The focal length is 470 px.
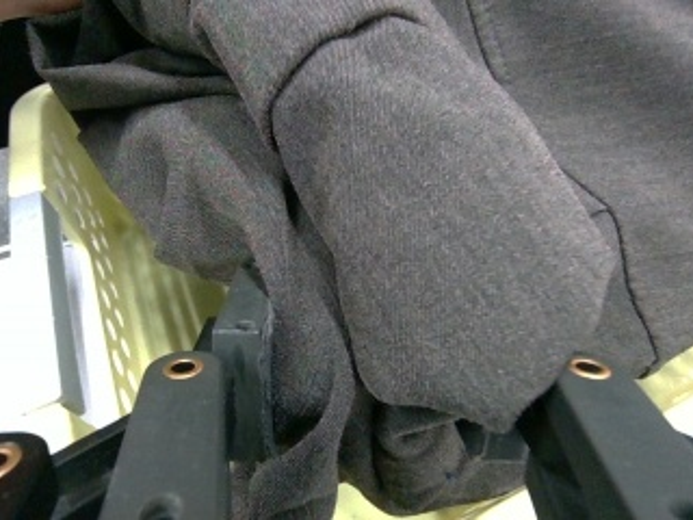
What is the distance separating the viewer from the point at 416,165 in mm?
72

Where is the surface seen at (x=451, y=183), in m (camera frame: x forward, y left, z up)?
(0.071, -0.015, 0.011)

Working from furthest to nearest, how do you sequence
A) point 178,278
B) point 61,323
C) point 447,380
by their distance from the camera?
1. point 178,278
2. point 61,323
3. point 447,380

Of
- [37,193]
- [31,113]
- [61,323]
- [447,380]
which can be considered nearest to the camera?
[447,380]

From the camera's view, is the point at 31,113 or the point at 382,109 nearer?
the point at 382,109

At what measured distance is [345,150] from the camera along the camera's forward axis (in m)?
0.074

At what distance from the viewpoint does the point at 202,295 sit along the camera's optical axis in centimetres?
22.4

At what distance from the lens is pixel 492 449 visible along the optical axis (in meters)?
0.080

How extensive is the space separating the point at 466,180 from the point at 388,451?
48mm

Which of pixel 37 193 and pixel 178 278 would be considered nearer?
pixel 37 193

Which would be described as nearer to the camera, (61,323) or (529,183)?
(529,183)

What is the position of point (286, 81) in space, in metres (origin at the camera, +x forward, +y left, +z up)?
(0.077, 0.010, 0.029)

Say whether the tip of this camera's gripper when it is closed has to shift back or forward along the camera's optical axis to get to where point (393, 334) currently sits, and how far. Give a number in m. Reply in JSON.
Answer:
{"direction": "back", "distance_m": 0.040}

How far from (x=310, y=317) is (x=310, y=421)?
0.018 metres

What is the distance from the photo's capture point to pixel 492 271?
7.0 cm

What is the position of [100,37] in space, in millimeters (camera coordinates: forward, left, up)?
(131, 71, 64)

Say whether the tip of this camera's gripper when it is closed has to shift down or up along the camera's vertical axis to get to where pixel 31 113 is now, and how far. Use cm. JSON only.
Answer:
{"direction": "up", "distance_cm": 6.4}

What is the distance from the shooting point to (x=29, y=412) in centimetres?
10.8

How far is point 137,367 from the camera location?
0.632 feet

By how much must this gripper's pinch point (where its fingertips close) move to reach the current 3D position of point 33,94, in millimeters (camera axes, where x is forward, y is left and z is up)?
(68, 128, 74)

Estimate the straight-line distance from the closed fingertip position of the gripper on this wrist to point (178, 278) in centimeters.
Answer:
14.3

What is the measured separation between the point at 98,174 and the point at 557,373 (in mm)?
220

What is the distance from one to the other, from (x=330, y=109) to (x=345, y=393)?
4.7cm

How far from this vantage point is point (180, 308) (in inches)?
8.62

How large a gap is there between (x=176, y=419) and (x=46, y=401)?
0.243ft

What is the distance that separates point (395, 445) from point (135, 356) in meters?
0.152

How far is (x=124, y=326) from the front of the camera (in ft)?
0.648
